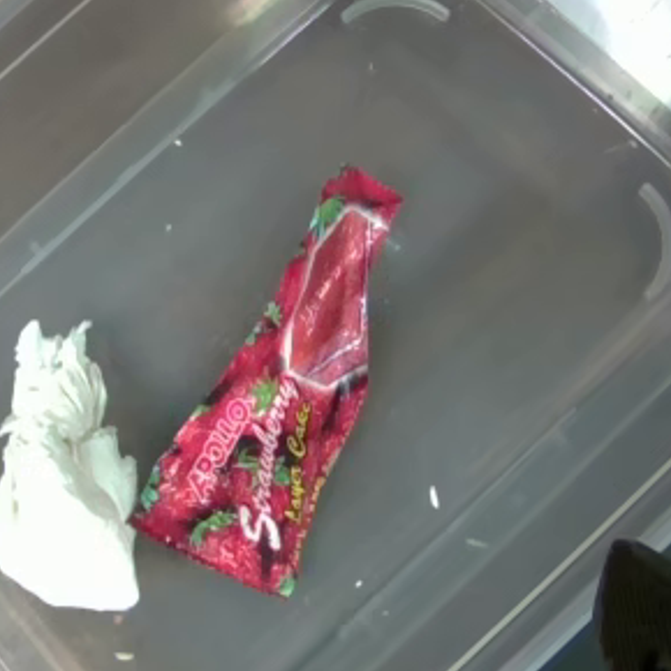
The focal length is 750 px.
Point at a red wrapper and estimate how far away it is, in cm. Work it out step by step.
Pixel: (278, 429)
Edges: (207, 566), (373, 179)
Size in pixels = sqrt((373 - 207)^2 + (566 - 179)^2) = 421 px
Physical size ≈ 14.2 cm
Distance = focal length * physical size / size in pixels = 750 * 14.2 / 421 = 25.3 cm
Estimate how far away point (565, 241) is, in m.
0.261
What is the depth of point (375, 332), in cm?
26.2
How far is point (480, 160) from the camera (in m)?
0.270
